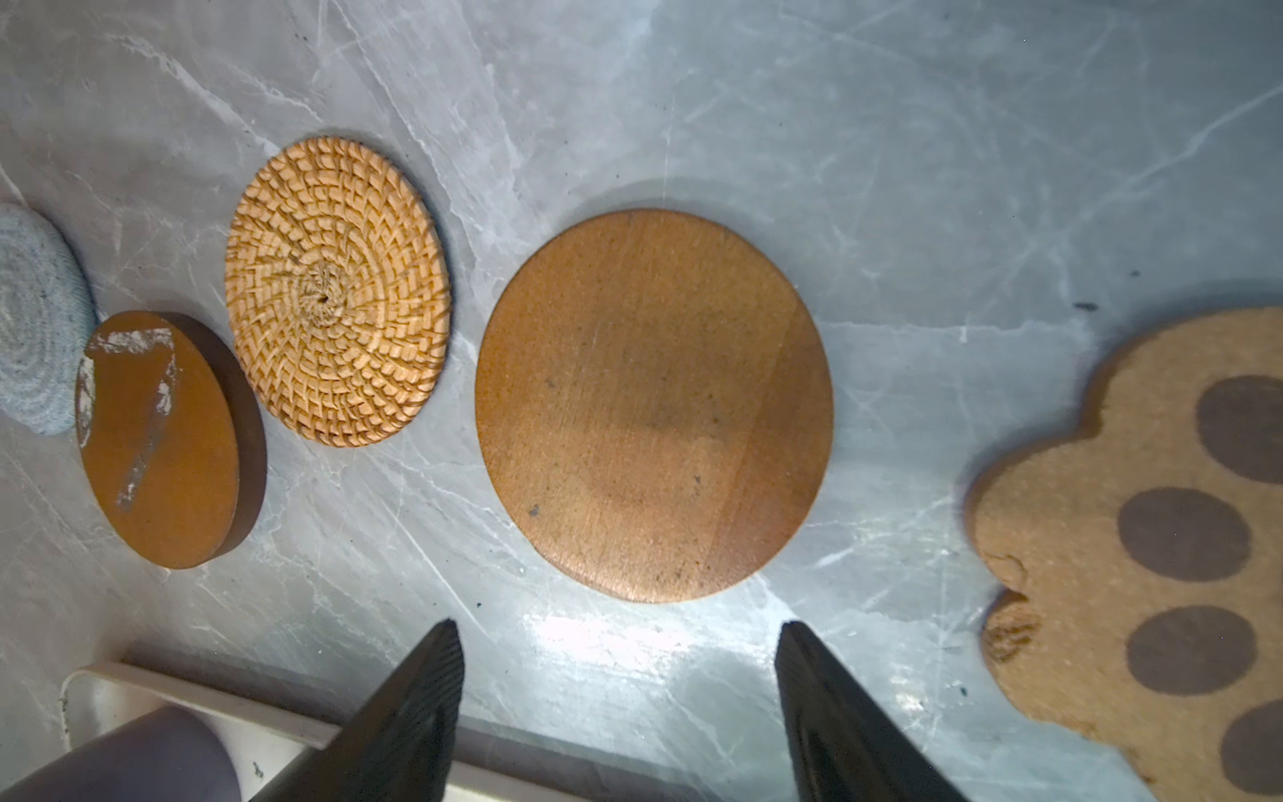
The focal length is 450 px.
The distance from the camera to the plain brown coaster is 13.3 centimeters.
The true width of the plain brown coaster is 11.0 centimeters.
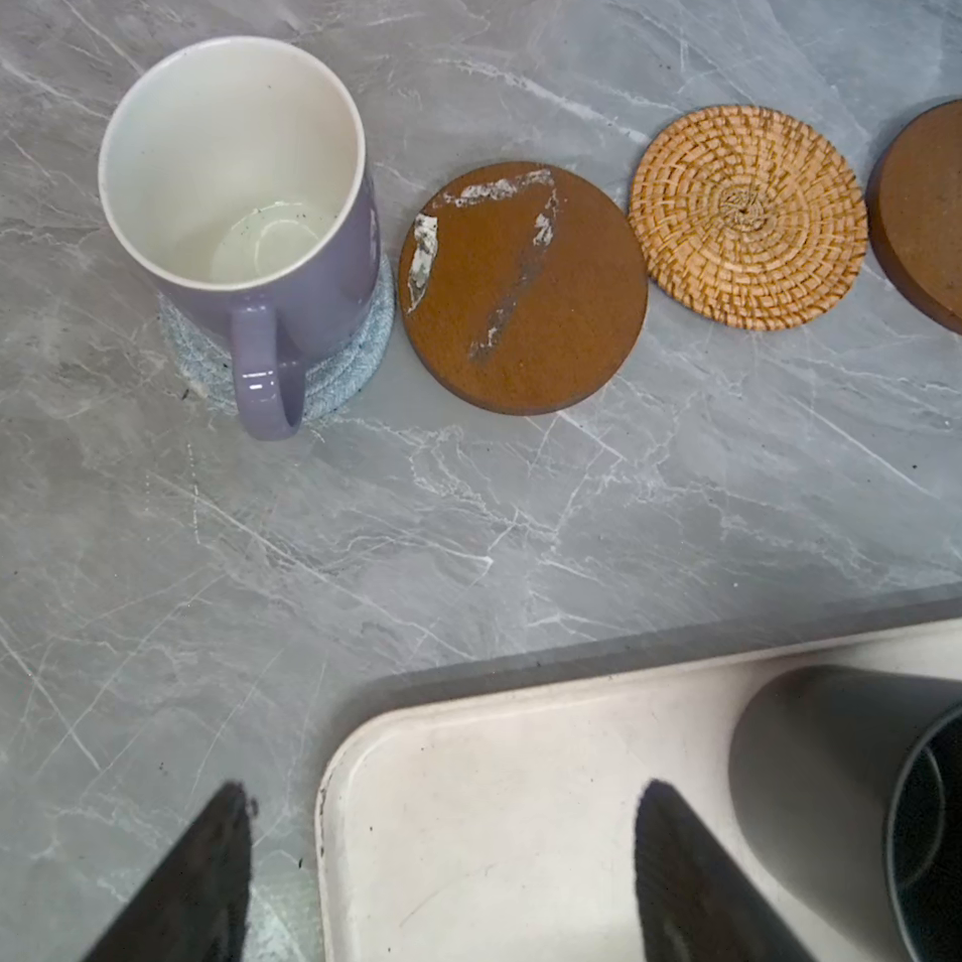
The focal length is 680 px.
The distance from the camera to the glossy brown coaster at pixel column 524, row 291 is 29.4 centimeters.
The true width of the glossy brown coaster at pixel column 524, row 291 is 10.8 centimeters.
